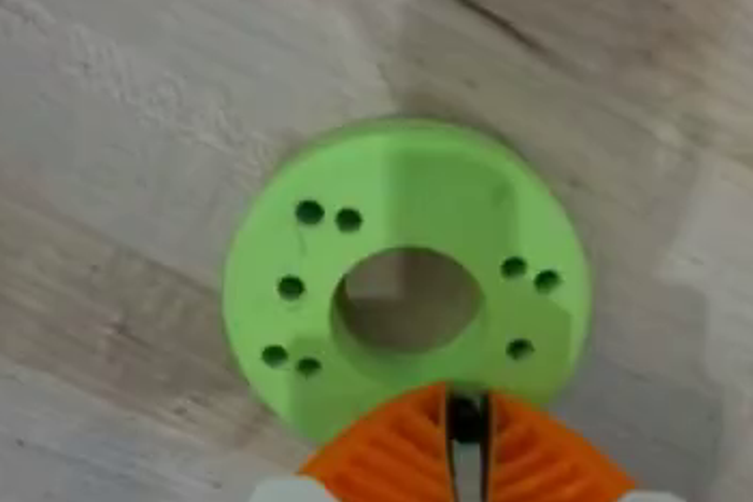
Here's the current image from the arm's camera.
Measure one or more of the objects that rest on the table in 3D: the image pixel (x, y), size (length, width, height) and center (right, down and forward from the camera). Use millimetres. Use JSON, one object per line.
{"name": "green ring with holes", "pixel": [358, 192], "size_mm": [85, 71, 23], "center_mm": [6, 5, 193]}

